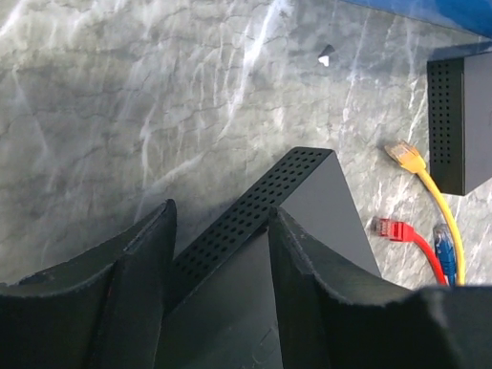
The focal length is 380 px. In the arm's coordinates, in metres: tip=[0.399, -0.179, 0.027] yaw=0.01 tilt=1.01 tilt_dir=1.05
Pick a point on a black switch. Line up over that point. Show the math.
Black switch: pixel (313, 195)
Where the gripper would land: (198, 207)
Error right in the image ≈ 0.047 m
Error up in the image ≈ 0.005 m
Image right, in the arm's axes = (cos(yaw), sin(yaw)) = (cos(0.01), sin(0.01)) = (1.000, 0.010)
Image up, in the arm's axes = (-sin(yaw), cos(yaw)) = (-0.010, 1.000)
Move = error right · image right + error up · image up = 0.047 · (1.000, 0.010) + 0.005 · (-0.010, 1.000) = (0.047, 0.005) m
New position = tip + move = (0.399, -0.179) + (0.047, 0.005) = (0.446, -0.174) m
Length of the move = √(0.047² + 0.005²) = 0.047 m
Lined up to begin with (within 0.02 m)? 0.047 ≥ 0.02, so no
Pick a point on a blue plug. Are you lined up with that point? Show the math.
Blue plug: pixel (444, 245)
Where the gripper would land: (198, 207)
Error right in the image ≈ 0.231 m
Error up in the image ≈ -0.052 m
Image right, in the arm's axes = (cos(yaw), sin(yaw)) = (cos(0.01), sin(0.01)) = (1.000, 0.010)
Image up, in the arm's axes = (-sin(yaw), cos(yaw)) = (-0.010, 1.000)
Move = error right · image right + error up · image up = 0.231 · (1.000, 0.010) + (-0.052) · (-0.010, 1.000) = (0.232, -0.050) m
New position = tip + move = (0.399, -0.179) + (0.232, -0.050) = (0.631, -0.229) m
Length of the move = √(0.232² + (-0.050)²) = 0.237 m
Lined up (within 0.02 m)? 0.237 ≥ 0.02, so no
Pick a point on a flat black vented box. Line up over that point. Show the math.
Flat black vented box: pixel (490, 119)
Where the gripper would land: (198, 207)
Error right in the image ≈ 0.247 m
Error up in the image ≈ 0.050 m
Image right, in the arm's axes = (cos(yaw), sin(yaw)) = (cos(0.01), sin(0.01)) = (1.000, 0.010)
Image up, in the arm's axes = (-sin(yaw), cos(yaw)) = (-0.010, 1.000)
Move = error right · image right + error up · image up = 0.247 · (1.000, 0.010) + 0.050 · (-0.010, 1.000) = (0.246, 0.052) m
New position = tip + move = (0.399, -0.179) + (0.246, 0.052) = (0.645, -0.127) m
Length of the move = √(0.246² + 0.052²) = 0.251 m
Lined up to begin with (within 0.02 m)? 0.251 ≥ 0.02, so no
